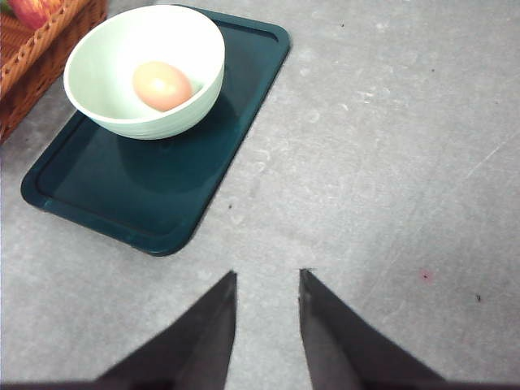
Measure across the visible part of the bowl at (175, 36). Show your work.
Real size ≈ 12.9 cm
Edge pixels: (66, 65), (221, 77)
Apparent size = √((221 - 66)² + (77 - 65)²) = 155 px
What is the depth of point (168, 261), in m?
0.29
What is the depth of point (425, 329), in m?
0.25
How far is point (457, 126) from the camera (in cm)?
32.7
